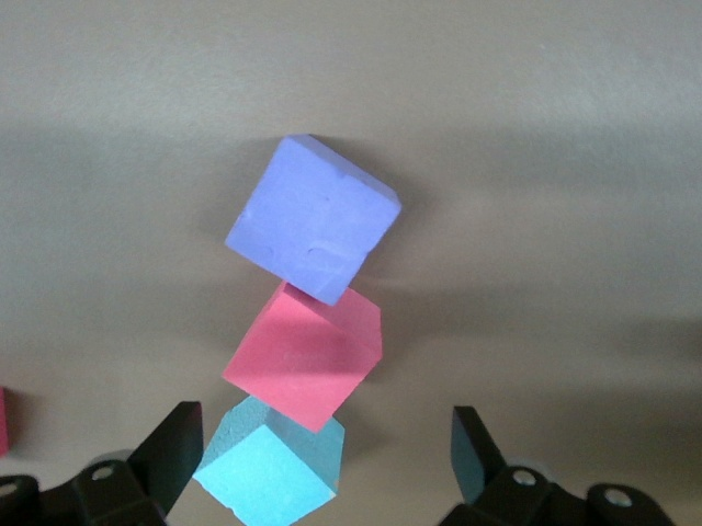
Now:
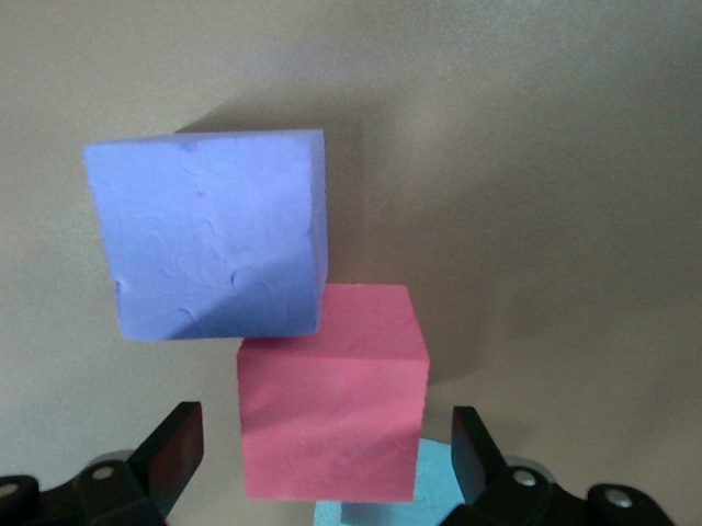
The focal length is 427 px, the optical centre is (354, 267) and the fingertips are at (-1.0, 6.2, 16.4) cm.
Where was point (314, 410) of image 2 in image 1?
[302, 346]
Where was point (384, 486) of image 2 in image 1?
[306, 413]
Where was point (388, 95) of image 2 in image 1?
[441, 197]
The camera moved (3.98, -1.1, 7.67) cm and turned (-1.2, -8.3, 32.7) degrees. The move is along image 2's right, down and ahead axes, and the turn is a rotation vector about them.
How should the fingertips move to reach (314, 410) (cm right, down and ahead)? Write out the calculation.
Same point in image 1: (302, 346)
Lens distortion: small
Without the rotation = (302, 346) rotated by (1.2, 8.3, -32.7) degrees = (409, 336)
Shift in x = 409 - 314 = 95 px
Pixels from centre = 409 - 354 = 55 px
Depth = (focal length * move right - pixels from centre * move ahead) / shift = (427 * 3.98 - 55 * 7.67) / 95 = (1699.46 - 421.85) / 95 = 1277.61 / 95 = 13.4 cm
Right of the camera = (x - centre x) * depth / focal length = (314 - 354) * 13.4 / 427 = -1.3 cm
Down from the camera = (y - centre y) * depth / focal length = (410 - 267) * 13.4 / 427 = 4.5 cm
From the fingertips = (right, down, depth) - fingertips = (-1.3, 4.5, 13.4) - (-1.0, 6.2, 16.4) = (-0.3, -1.7, -3.0) cm
Would closing now pinch that exact spot? no
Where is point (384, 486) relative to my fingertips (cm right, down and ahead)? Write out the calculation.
Same point in image 1: (306, 413)
Lens distortion: small
Without the rotation = (306, 413) rotated by (1.2, 8.3, -32.7) degrees = (449, 390)
Shift in y = 390 - 486 = -96 px
Pixels from centre = 390 - 267 = 123 px
Depth = (focal length * move down - pixels from centre * move ahead) / shift = (427 * (-1.1) - 123 * 7.67) / (-96) = (-469.7 - 943.41) / (-96) = -1413.11 / (-96) = 14.7 cm
Right of the camera = (x - centre x) * depth / focal length = (384 - 354) * 14.7 / 427 = 1.0 cm
Down from the camera = (y - centre y) * depth / focal length = (486 - 267) * 14.7 / 427 = 7.5 cm
From the fingertips = (right, down, depth) - fingertips = (1.0, 7.5, 14.7) - (-1.0, 6.2, 16.4) = (2.0, 1.3, -1.7) cm
Would closing now pinch that exact spot? maybe
